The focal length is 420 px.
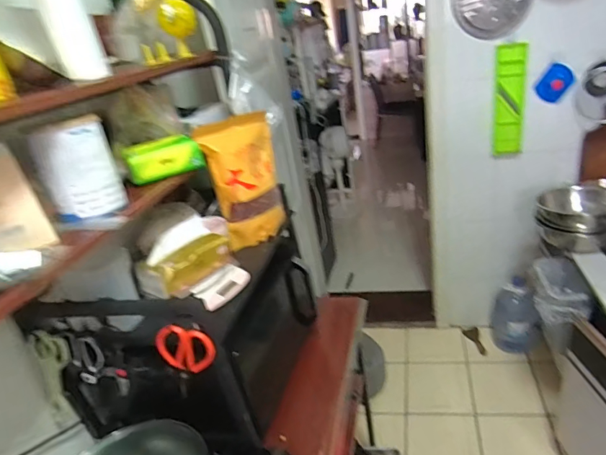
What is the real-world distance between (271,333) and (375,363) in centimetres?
87.2

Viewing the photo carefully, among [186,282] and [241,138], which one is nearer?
[186,282]

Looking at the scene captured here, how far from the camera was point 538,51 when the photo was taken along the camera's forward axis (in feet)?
4.691

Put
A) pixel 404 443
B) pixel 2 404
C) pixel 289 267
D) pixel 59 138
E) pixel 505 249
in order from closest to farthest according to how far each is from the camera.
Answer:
pixel 59 138 → pixel 2 404 → pixel 289 267 → pixel 404 443 → pixel 505 249

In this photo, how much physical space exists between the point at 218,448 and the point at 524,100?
1.528 m

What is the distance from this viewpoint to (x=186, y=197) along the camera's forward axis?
1.193m

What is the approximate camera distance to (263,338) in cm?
99.5

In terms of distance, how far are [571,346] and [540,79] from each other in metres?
0.981

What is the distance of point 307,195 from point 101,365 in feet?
5.061

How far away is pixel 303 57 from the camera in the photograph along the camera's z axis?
229.9cm

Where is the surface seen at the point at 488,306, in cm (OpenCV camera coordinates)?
(92.4, 39.4, 194.6)

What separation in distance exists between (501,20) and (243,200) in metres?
1.218

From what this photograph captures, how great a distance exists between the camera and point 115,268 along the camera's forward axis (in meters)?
0.841

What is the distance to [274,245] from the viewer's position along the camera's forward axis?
1.044 metres

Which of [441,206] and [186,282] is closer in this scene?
[186,282]

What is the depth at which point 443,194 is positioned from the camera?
181.8 centimetres

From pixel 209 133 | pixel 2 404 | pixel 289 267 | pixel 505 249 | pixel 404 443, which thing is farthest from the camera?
pixel 505 249

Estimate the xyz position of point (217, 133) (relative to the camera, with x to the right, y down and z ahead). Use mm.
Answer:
(-182, -209, 962)

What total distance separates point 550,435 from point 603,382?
584 mm

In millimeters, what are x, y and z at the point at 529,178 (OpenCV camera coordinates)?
(954, -207, 1630)

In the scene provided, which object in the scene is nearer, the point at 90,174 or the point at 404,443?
the point at 90,174

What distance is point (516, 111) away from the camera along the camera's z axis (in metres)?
1.529

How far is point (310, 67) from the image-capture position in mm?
2404
